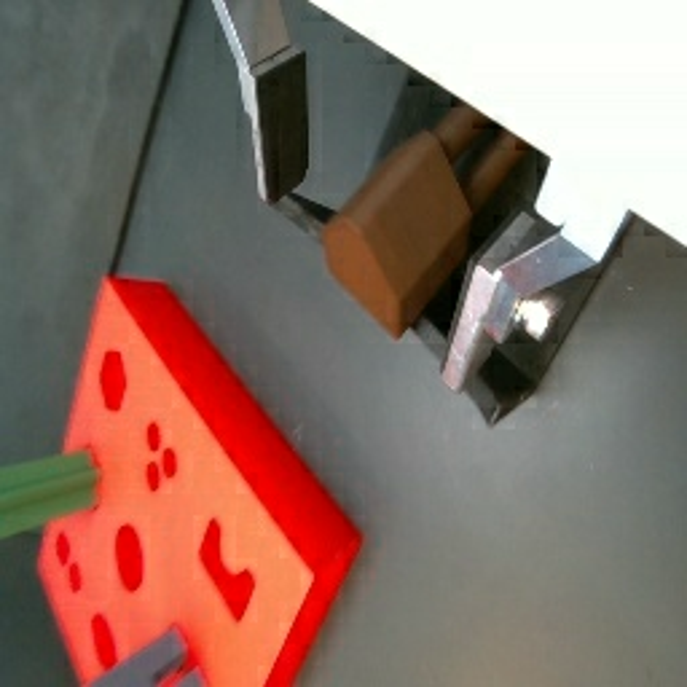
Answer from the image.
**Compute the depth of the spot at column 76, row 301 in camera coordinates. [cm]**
about 39 centimeters

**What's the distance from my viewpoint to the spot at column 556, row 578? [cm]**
about 19 centimeters

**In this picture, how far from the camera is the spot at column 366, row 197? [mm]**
about 142 millimeters

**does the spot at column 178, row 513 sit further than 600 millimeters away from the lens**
no

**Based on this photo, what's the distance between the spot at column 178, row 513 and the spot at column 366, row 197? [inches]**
about 8 inches

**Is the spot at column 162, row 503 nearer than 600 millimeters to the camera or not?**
yes

